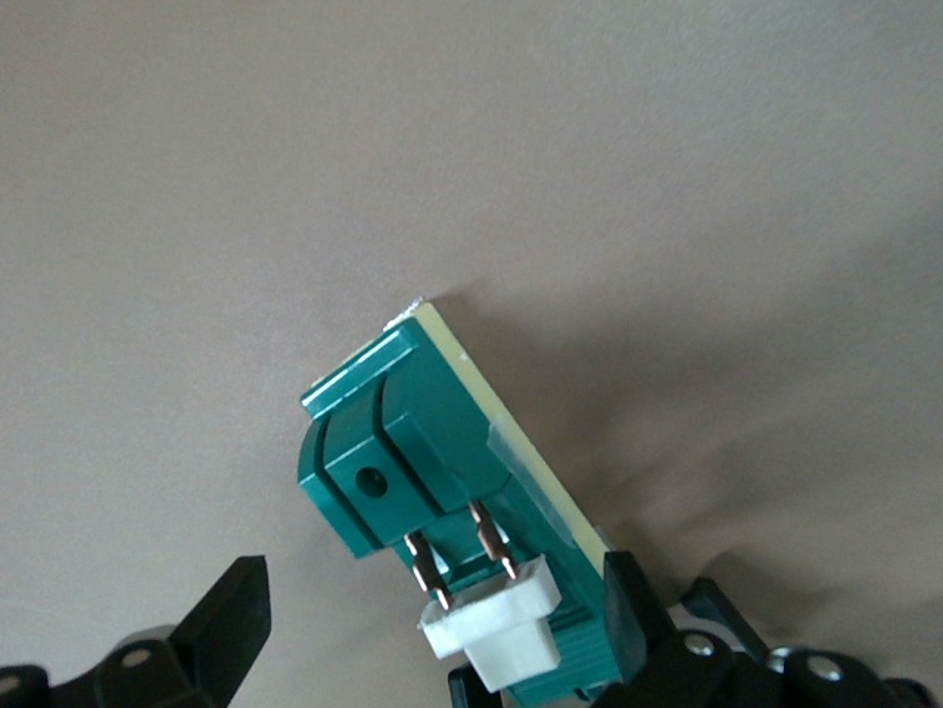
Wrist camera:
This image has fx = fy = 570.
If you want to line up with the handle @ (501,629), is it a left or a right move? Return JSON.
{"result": "right"}
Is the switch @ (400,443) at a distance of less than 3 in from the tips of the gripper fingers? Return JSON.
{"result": true}
